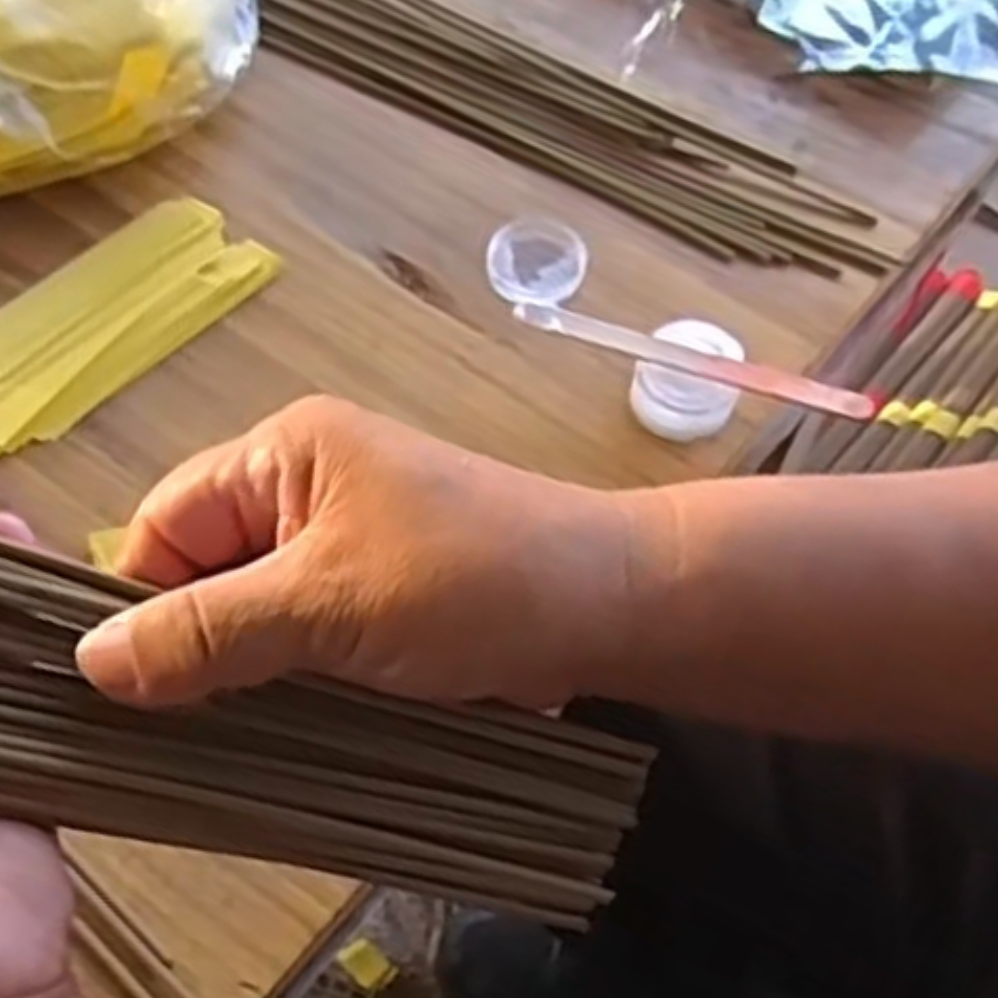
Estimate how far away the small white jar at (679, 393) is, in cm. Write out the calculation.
Edge pixels: (685, 318), (685, 444)
Real size: about 4.5 cm
Size in the image = 444 - 318 = 126 px
Focal length: about 1280 px
Distance from the camera = focal length * real size / size in the image = 1280 * 4.5 / 126 = 45.7 cm
